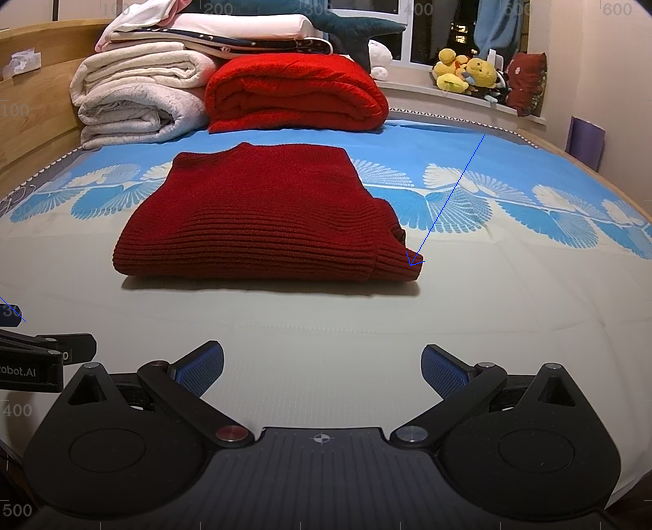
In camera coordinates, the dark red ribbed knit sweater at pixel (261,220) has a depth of 11.5 inches.
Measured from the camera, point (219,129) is 34.3 inches away.
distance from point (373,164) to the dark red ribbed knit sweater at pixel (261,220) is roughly 16.9 inches
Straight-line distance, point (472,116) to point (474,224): 47.0 inches.
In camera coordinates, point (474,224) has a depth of 17.4 inches.
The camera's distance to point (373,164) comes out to 25.1 inches.
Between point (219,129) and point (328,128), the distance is 14.0 inches.
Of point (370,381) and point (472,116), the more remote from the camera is point (472,116).
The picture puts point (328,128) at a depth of 35.4 inches.
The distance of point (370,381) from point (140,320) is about 9.0 inches.
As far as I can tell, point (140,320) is 10.5 inches from the camera.
